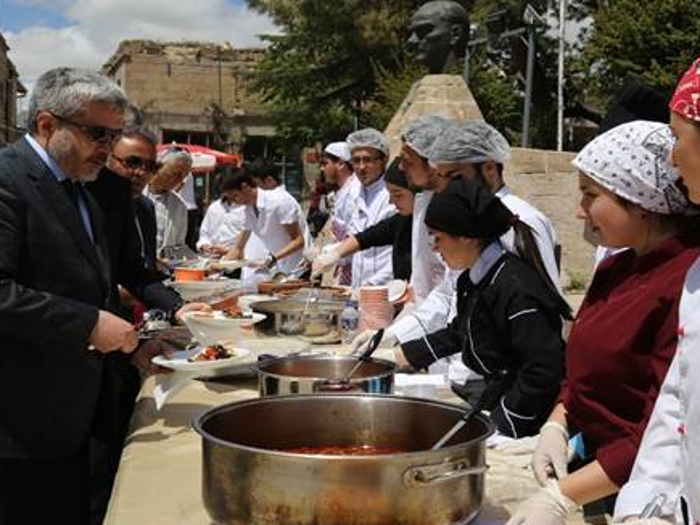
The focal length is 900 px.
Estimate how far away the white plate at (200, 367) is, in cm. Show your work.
Edges: (153, 359), (255, 360)
Actual size ≈ 31.5 cm
Apparent size = √((255 - 153)² + (360 - 359)²) = 102 px
Depth = focal length × actual size / apparent size = 900 × 31.5 / 102 = 277.9 cm
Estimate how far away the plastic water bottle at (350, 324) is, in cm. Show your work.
Edges: (349, 300), (349, 343)
Actual size ≈ 17.6 cm
Apparent size = 343 - 300 = 43 px
Depth = focal length × actual size / apparent size = 900 × 17.6 / 43 = 368.4 cm
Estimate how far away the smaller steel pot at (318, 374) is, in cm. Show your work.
Edges: (257, 375), (394, 373)
Actual size ≈ 38.0 cm
Apparent size = √((394 - 257)² + (375 - 373)²) = 137 px
Depth = focal length × actual size / apparent size = 900 × 38.0 / 137 = 249.6 cm
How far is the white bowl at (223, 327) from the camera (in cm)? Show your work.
Edges: (182, 320), (264, 318)
Actual size ≈ 29.5 cm
Apparent size = √((264 - 182)² + (320 - 318)²) = 82 px
Depth = focal length × actual size / apparent size = 900 × 29.5 / 82 = 323.8 cm
